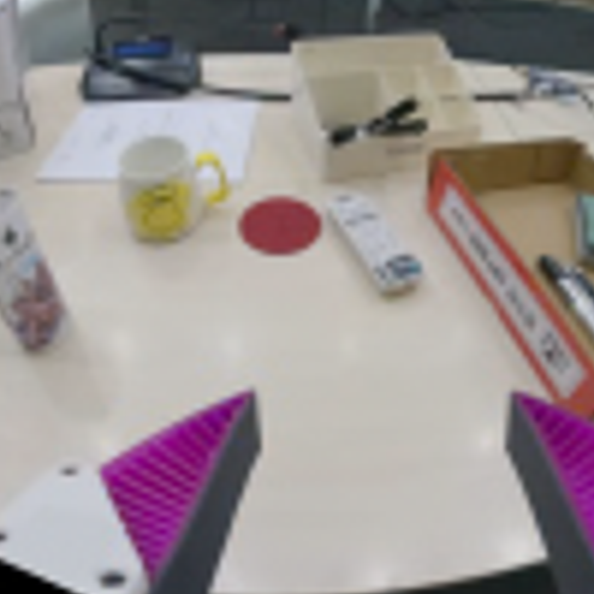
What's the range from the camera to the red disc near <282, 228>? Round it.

The camera is 0.57 m from the red disc near <282, 228>.

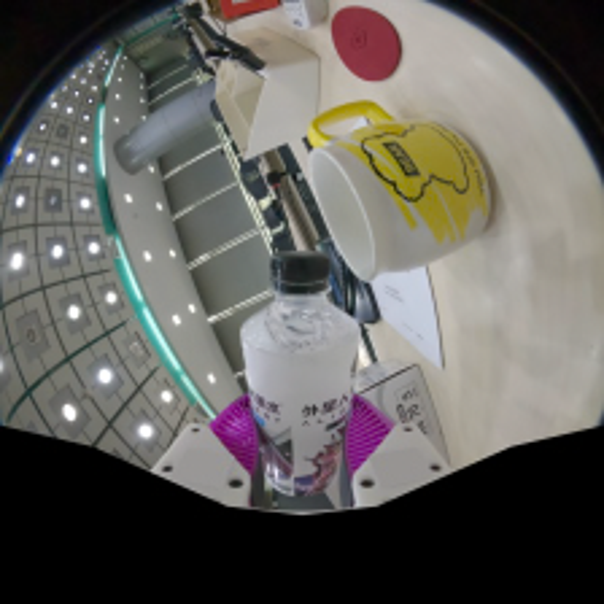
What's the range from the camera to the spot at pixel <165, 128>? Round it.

The camera is 2.65 m from the spot at pixel <165, 128>.

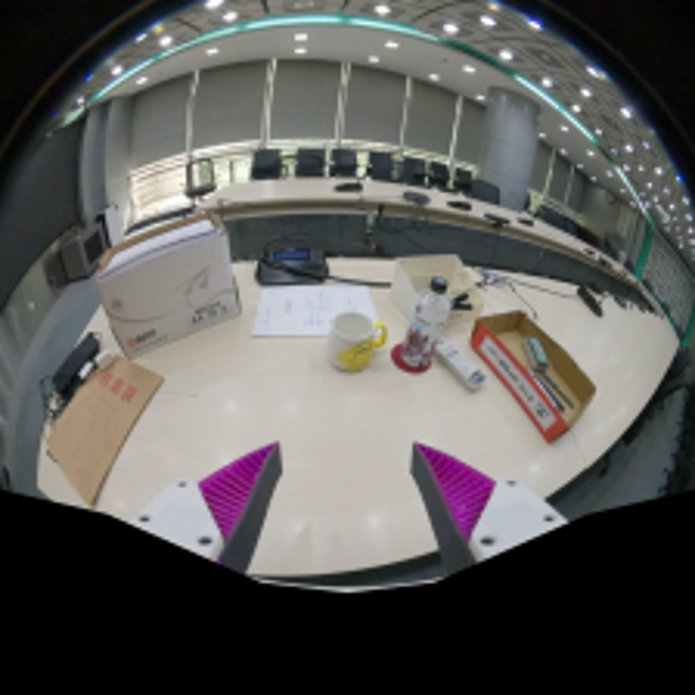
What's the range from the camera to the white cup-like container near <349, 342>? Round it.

The camera is 0.48 m from the white cup-like container near <349, 342>.

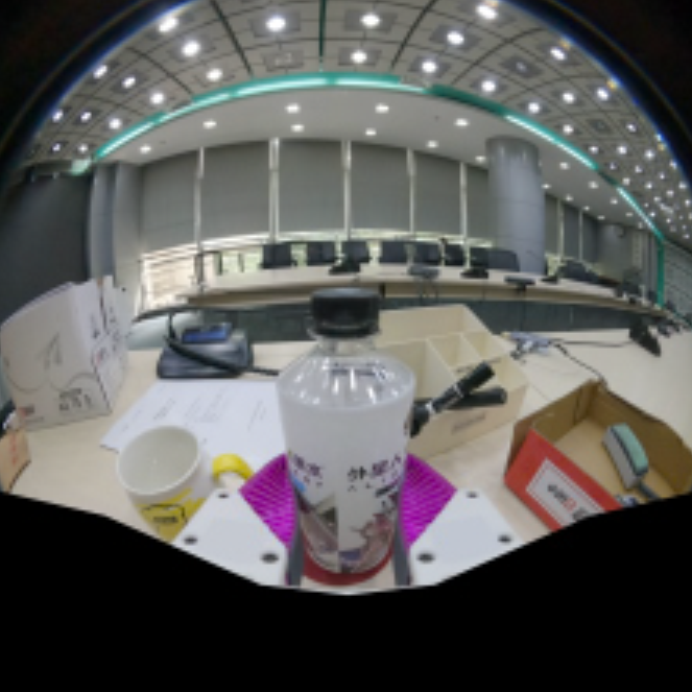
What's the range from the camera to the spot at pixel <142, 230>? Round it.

The camera is 3.68 m from the spot at pixel <142, 230>.

